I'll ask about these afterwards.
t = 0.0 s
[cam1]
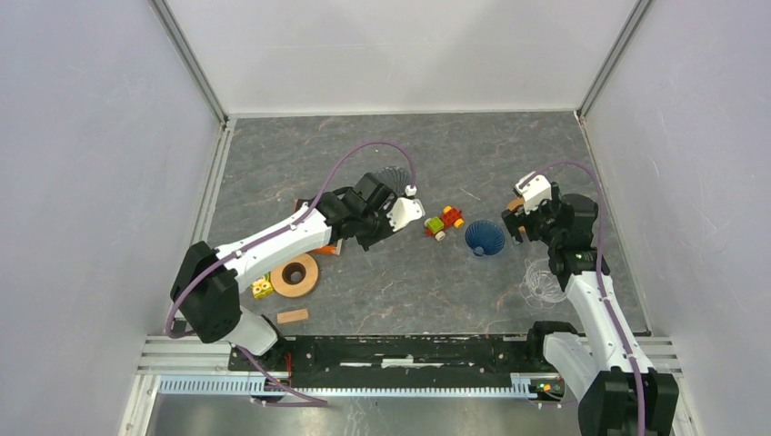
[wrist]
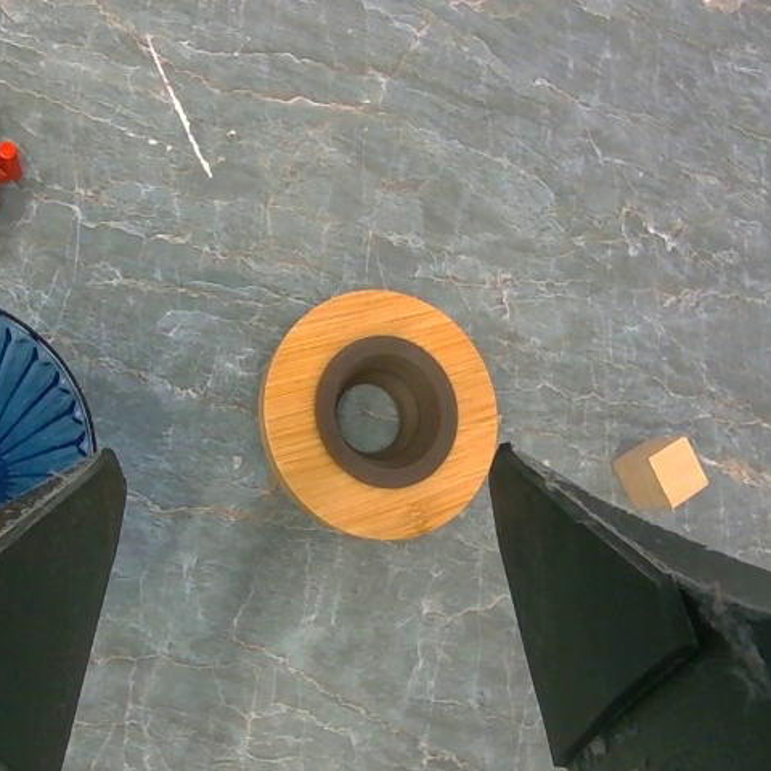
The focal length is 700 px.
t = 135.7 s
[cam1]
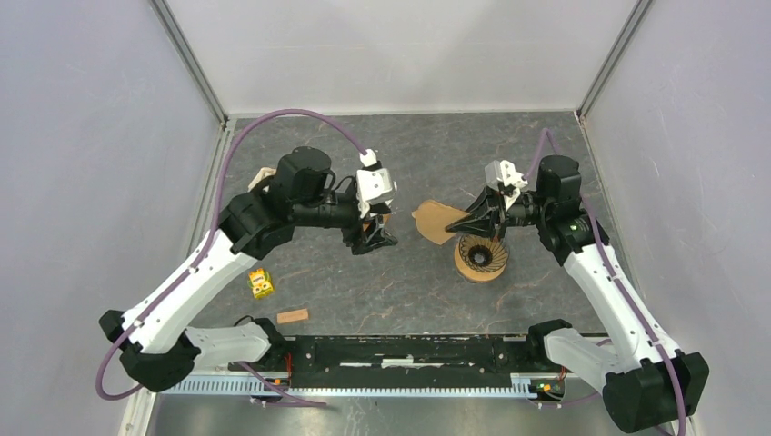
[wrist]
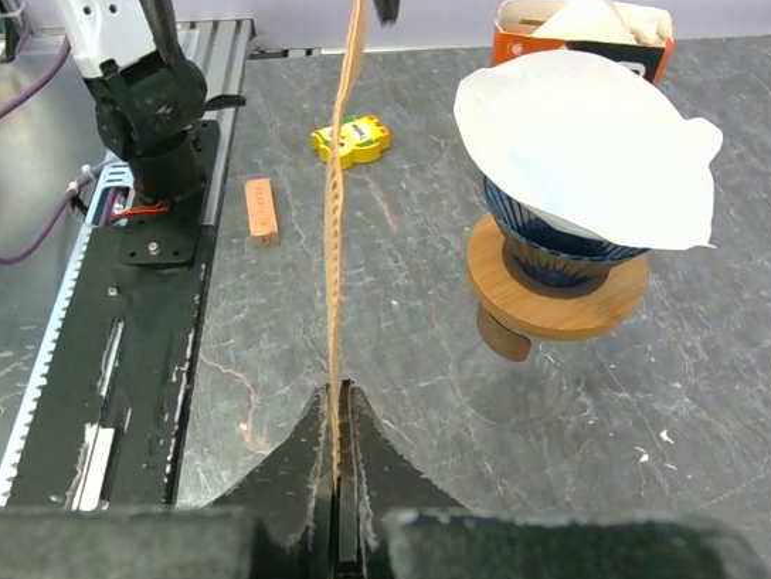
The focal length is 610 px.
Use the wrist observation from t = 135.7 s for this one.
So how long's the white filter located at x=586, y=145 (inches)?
Looks like 4.4 inches.
